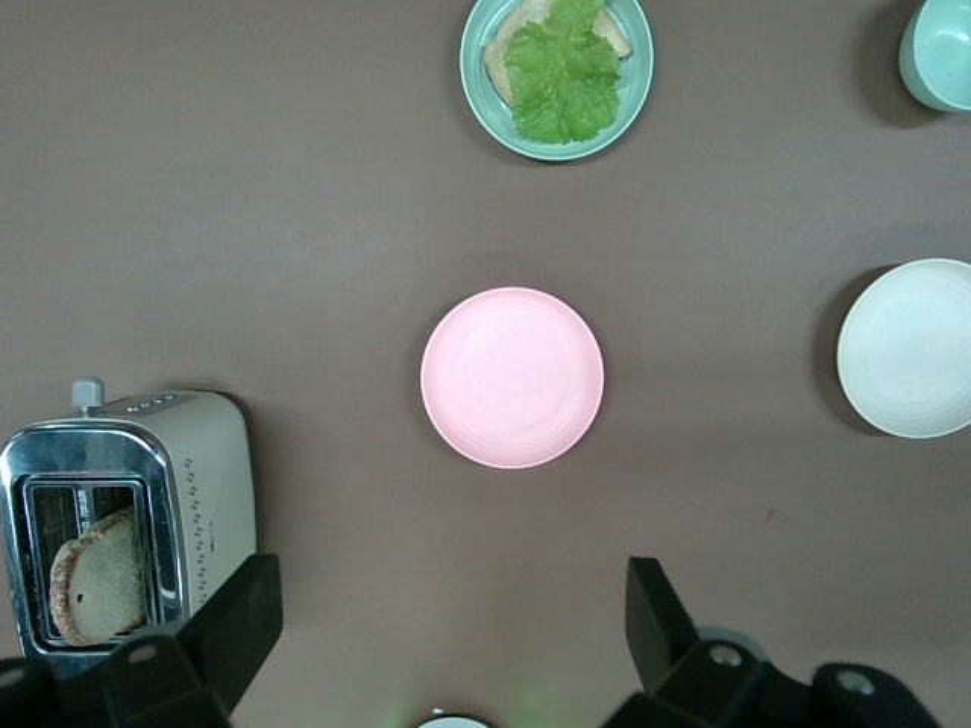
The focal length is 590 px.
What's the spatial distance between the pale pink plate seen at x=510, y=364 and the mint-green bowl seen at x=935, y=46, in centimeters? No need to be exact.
~55 cm.
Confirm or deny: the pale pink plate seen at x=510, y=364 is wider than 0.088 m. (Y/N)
Y.
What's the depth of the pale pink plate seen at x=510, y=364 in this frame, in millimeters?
~661 mm.
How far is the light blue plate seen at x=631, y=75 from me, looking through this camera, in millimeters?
~605 mm.
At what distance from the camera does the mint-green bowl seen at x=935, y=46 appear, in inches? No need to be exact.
~24 in.
